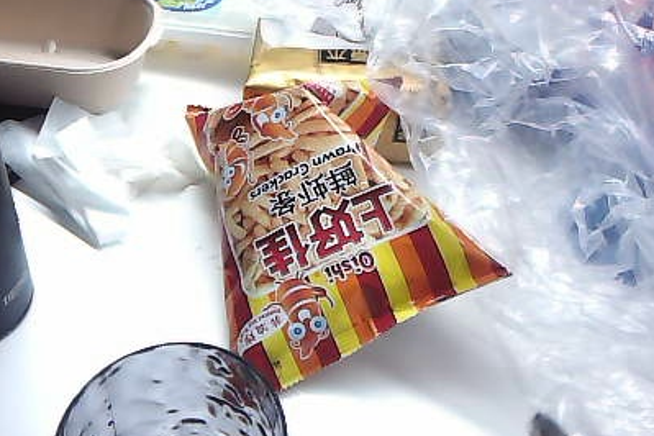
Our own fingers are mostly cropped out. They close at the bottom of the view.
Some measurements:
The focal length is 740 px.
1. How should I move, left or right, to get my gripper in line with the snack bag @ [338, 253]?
Right
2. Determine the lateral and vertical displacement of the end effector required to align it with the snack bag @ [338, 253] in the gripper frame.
1.9 cm to the right and 17.0 cm down
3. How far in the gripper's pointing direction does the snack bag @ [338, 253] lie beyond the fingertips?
22.7 cm
